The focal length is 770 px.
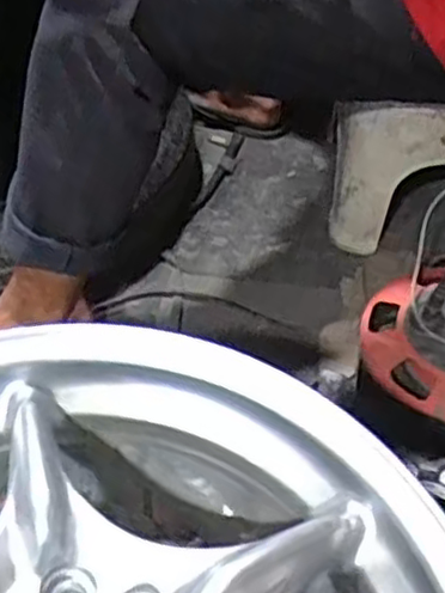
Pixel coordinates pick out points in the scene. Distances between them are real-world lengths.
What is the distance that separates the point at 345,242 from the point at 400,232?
10.0 cm

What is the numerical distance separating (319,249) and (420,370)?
0.837ft

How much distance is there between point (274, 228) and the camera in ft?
3.34

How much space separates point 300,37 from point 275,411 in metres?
0.36

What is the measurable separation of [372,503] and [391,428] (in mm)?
337

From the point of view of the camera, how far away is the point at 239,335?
944mm

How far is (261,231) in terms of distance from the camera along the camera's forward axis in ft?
3.34

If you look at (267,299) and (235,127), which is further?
(235,127)

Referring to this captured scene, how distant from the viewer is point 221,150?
1.12 metres

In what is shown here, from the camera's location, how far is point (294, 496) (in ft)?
1.58

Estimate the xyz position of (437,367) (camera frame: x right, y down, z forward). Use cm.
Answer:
(21.1, 6.9, 77.9)

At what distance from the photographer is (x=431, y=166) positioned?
89.7 centimetres

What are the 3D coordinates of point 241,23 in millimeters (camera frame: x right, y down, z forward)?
(16, -240, 662)

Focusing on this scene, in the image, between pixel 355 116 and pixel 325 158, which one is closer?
pixel 355 116

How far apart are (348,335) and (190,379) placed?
0.42 meters

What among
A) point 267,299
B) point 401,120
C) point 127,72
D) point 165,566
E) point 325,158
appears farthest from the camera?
point 325,158

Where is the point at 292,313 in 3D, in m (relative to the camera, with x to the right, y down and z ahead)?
(0.084, 0.020, 0.939)

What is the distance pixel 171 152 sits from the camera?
0.96 m

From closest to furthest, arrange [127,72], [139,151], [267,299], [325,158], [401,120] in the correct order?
1. [127,72]
2. [139,151]
3. [401,120]
4. [267,299]
5. [325,158]

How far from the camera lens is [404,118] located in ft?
2.81

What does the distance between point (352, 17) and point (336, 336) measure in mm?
361

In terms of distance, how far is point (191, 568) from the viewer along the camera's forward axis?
0.41 meters

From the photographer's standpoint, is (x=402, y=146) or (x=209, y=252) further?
(x=209, y=252)
